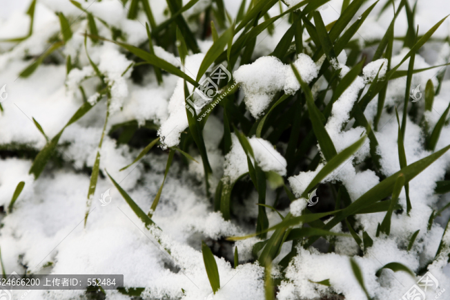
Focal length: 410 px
Where along the depth axis is the narrow green leaf at column 317, row 120, counting from the camera? 17.5 centimeters.
gripper aperture needed for the curved grass blade at column 211, row 267? 0.5 centimeters.
Edge to edge, how wide is the narrow green leaf at column 317, row 120? 0.6 centimeters.
What's the distance to the curved grass blade at column 211, row 267 from the camera position? 17.8 centimeters.
Based on this photo, what's the distance between the narrow green leaf at column 317, row 120 and the curved grass blade at column 211, row 267? 7.9 centimeters.
